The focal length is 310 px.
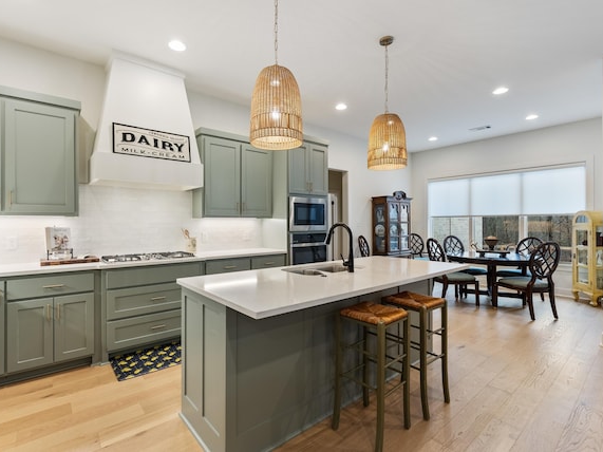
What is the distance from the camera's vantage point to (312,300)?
61.1 inches

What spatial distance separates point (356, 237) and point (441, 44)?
3673mm

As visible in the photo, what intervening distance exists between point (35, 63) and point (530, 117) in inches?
259

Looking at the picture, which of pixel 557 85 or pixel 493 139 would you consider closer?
pixel 557 85

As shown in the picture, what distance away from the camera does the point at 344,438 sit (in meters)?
1.88

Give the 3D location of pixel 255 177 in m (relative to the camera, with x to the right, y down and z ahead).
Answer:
(-0.62, -0.63, 4.13)

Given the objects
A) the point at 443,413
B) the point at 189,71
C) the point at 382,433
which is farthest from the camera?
the point at 189,71

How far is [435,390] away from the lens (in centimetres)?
244

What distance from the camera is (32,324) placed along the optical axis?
244 cm

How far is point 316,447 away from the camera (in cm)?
181

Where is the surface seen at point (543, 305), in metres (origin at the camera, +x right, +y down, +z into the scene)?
(3.63, 1.20, 4.89)

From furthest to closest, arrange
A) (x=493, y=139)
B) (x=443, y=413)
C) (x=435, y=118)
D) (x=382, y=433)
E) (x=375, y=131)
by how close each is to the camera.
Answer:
(x=493, y=139) > (x=435, y=118) > (x=375, y=131) > (x=443, y=413) > (x=382, y=433)

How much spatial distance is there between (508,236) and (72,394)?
277 inches

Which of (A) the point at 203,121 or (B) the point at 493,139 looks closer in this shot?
(A) the point at 203,121

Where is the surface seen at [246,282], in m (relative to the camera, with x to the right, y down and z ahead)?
(-0.35, 0.36, 1.97)

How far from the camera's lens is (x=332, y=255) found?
6.00m

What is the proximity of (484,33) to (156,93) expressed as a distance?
3.18 metres

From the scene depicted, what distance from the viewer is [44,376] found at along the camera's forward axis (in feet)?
8.38

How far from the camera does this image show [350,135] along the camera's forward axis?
6136 mm

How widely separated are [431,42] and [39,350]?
4.34 metres

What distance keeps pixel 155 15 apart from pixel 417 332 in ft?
11.1

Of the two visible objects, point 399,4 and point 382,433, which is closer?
point 382,433

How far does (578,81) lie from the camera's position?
3890mm
